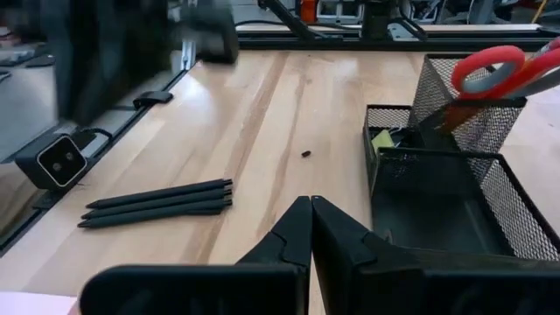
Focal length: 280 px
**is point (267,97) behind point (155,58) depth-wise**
yep

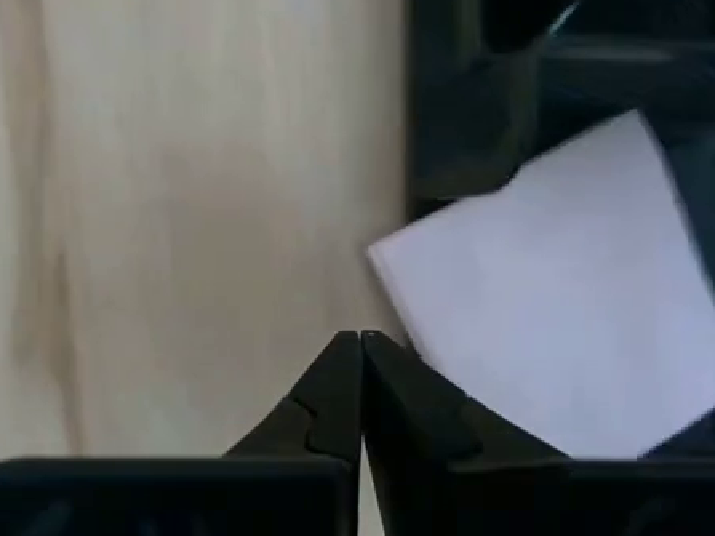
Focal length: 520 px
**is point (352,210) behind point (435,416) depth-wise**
yep

